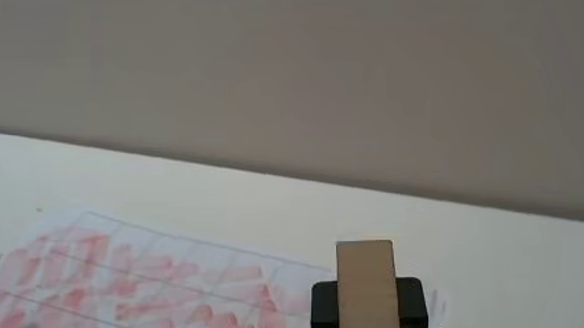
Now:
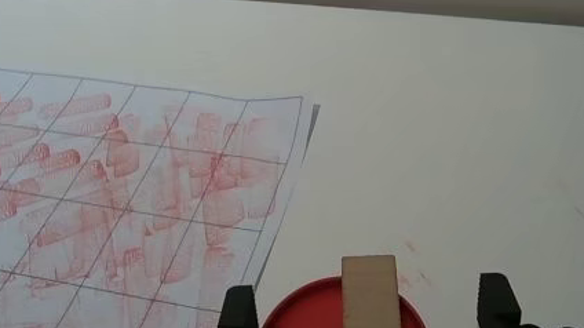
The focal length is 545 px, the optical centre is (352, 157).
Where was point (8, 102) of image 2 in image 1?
[179, 265]
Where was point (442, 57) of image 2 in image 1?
[543, 255]
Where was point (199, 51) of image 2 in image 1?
[333, 233]
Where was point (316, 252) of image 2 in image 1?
out of view
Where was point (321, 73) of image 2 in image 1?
[438, 262]
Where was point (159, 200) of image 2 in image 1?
out of view
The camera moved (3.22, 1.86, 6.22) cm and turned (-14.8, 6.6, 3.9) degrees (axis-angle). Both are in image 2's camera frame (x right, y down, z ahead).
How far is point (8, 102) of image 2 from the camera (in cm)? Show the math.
Match in image 1: (179, 265)
Lens distortion: small
Corrected for the turn = (179, 265) rotated by (14.8, -6.6, -3.9) degrees = (114, 138)
Parallax in x = 114 - 8 = 106 px
Pixels from centre = 114 - 352 = -238 px
Depth = (focal length × move right - pixels from centre × move ahead) / parallax = (545 × 3.22 - (-238) × 6.22) / 106 = (1754.9 - (-1480.36)) / 106 = 3235.26 / 106 = 30.5 cm
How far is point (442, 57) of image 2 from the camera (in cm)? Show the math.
Match in image 1: (543, 255)
Lens distortion: small
Corrected for the turn = (543, 255) rotated by (14.8, -6.6, -3.9) degrees = (474, 102)
Parallax in y = 102 - 57 = 45 px
Pixels from centre = 102 - 157 = -55 px
Depth = (focal length × move down - pixels from centre × move ahead) / parallax = (545 × 1.86 - (-55) × 6.22) / 45 = (1013.7 - (-342.1)) / 45 = 1355.8 / 45 = 30.1 cm
